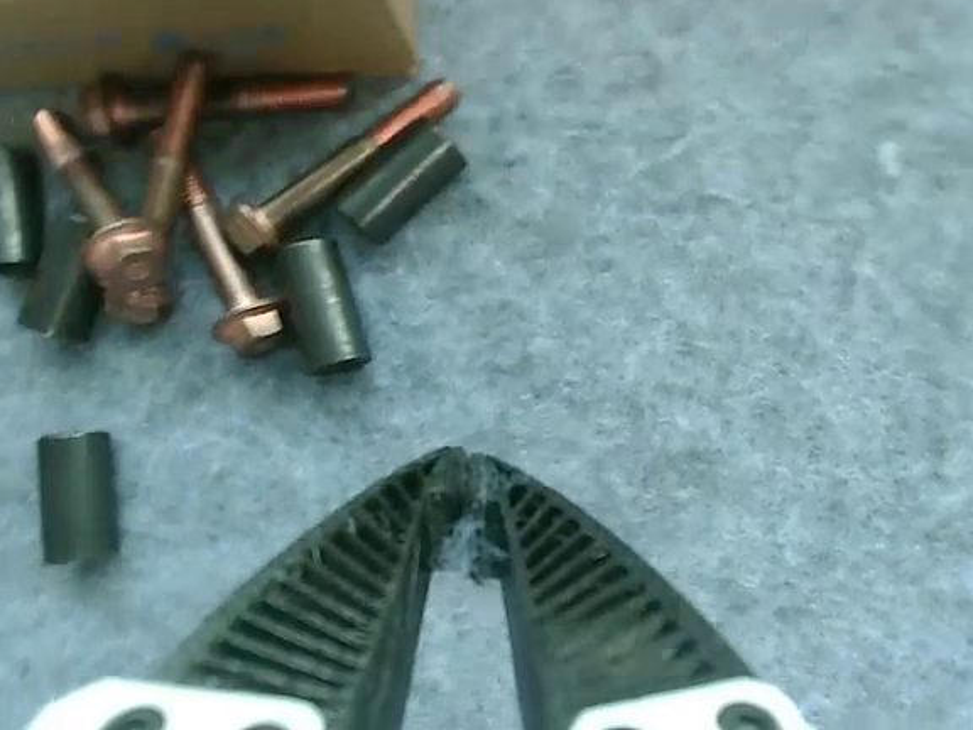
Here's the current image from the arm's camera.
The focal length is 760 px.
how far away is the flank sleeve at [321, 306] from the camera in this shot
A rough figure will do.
Maybe 20 centimetres.
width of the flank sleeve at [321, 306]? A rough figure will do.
Somewhere near 2 centimetres.
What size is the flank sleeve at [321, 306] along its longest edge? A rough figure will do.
Roughly 4 centimetres at its longest.
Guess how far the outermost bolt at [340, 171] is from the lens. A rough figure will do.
Looks like 21 centimetres.
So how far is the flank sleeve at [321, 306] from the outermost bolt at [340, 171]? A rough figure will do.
I'd say 4 centimetres.
